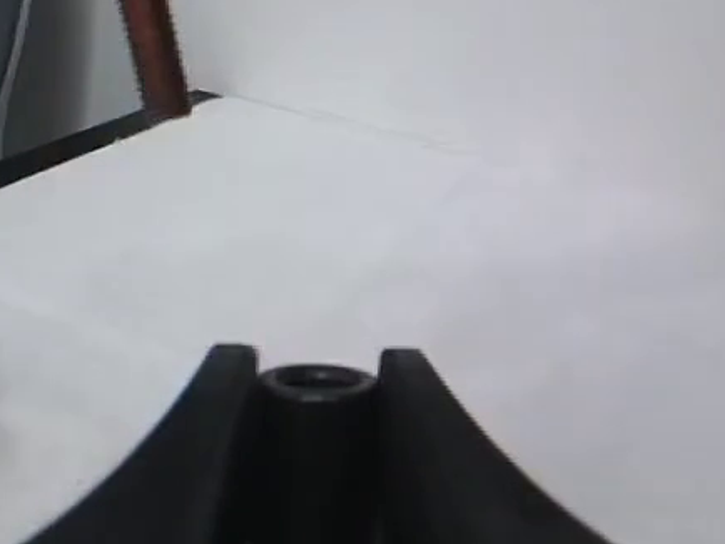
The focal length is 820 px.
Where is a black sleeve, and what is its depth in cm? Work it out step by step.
Pixel: (314, 478)
Edges: (251, 494), (376, 494)
Apparent size = 376 - 251 = 125 px
Actual size ~ 1.6 cm
Distance from the camera = focal length * actual size / apparent size = 820 * 1.6 / 125 = 10.5 cm
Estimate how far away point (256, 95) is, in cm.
83.9
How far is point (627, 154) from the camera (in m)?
0.64
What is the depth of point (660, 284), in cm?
53.5
